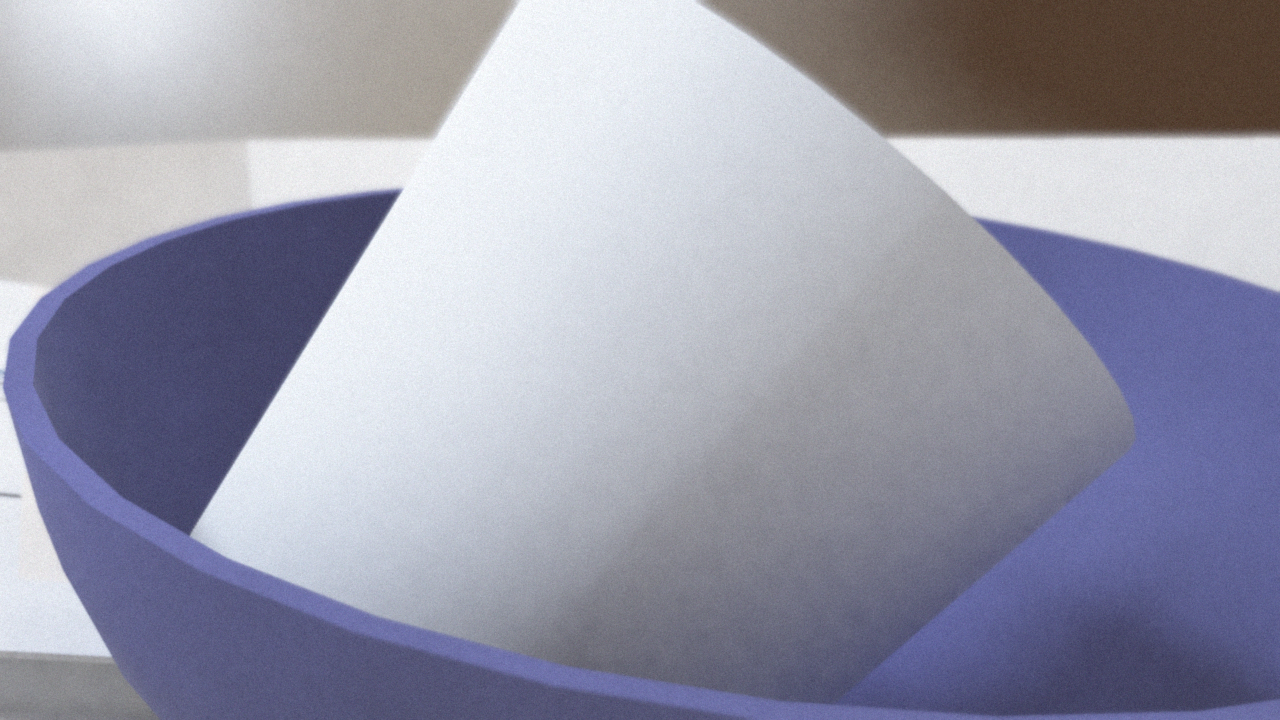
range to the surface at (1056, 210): 0.331 metres
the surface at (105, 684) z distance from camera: 0.199 metres
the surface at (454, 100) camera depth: 3.611 metres
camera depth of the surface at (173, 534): 0.126 metres
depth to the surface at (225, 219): 0.231 metres
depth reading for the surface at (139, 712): 0.201 metres
